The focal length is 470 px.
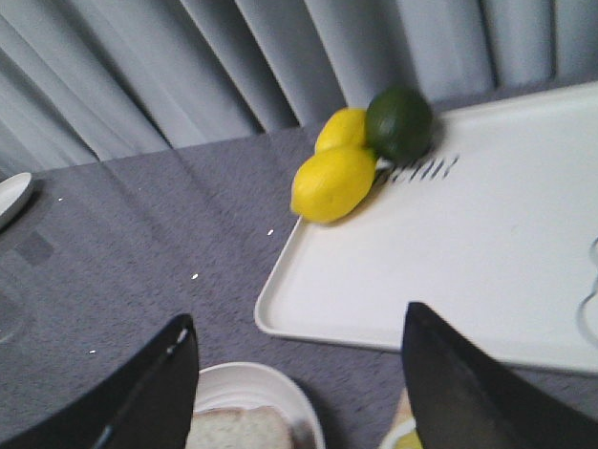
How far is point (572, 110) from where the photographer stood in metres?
0.42

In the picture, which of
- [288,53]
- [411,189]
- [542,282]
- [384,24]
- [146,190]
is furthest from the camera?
[146,190]

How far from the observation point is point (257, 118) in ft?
2.33

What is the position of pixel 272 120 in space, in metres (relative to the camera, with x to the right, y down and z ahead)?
(-0.038, -0.151, 0.684)

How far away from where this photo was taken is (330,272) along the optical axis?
1.368ft

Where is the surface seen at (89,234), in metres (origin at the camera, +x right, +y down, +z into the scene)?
(-0.311, 0.015, 0.699)

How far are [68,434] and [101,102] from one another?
76.8 cm

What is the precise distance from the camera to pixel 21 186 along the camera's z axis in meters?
0.94

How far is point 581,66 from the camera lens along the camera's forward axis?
46.2cm

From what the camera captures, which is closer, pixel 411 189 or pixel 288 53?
pixel 411 189

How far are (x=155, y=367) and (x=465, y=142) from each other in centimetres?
42.9

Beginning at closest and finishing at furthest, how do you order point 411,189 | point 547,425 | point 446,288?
point 547,425, point 446,288, point 411,189

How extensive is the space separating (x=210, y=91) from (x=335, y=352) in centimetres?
44.8

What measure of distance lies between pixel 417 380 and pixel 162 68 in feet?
2.09

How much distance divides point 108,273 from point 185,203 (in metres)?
0.13

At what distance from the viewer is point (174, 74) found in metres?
0.65

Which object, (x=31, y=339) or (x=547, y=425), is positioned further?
(x=31, y=339)

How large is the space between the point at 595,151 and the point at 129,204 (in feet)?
1.95

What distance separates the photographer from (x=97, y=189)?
31.85 inches

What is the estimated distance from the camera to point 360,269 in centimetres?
40.3

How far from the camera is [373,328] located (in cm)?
35.5

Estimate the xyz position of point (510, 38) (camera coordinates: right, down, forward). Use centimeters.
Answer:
(20.7, -18.2, 46.3)

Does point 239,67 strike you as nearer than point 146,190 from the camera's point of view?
Yes
